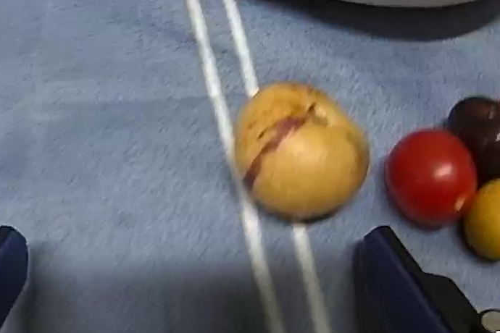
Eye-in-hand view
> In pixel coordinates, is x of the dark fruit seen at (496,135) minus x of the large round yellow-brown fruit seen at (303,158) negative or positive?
positive
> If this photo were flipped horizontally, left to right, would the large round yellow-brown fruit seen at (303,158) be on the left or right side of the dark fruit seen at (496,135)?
right
